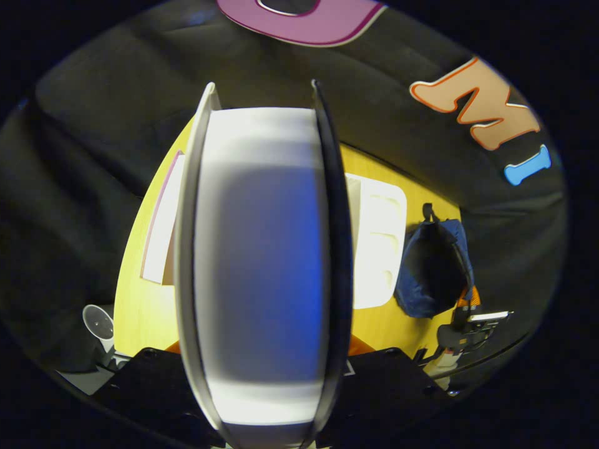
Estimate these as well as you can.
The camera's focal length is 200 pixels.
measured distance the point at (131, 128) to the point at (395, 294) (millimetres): 841
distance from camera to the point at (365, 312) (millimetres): 430
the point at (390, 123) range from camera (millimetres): 353
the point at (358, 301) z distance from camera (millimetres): 290
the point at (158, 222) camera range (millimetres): 157
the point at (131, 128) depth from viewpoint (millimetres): 301
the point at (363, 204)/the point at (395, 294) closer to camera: point at (363, 204)
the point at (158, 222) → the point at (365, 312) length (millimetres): 476
